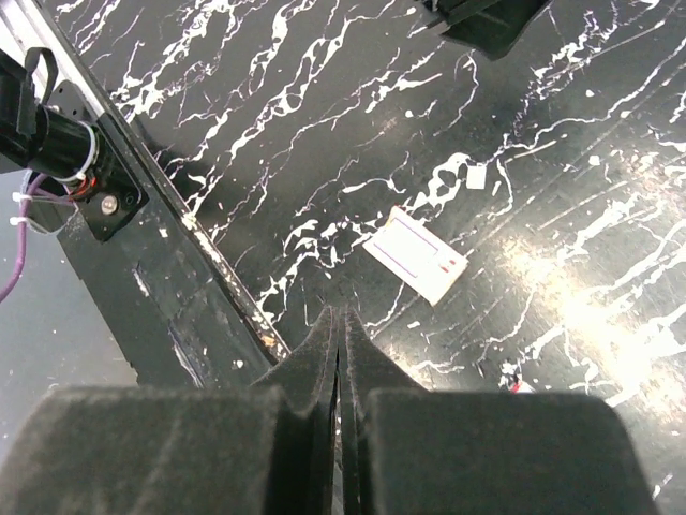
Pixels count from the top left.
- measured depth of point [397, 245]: 30.7 cm.
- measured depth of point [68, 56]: 48.2 cm.
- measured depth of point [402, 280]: 31.4 cm.
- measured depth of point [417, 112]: 32.9 cm.
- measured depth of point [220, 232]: 37.5 cm.
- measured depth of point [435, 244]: 29.8 cm.
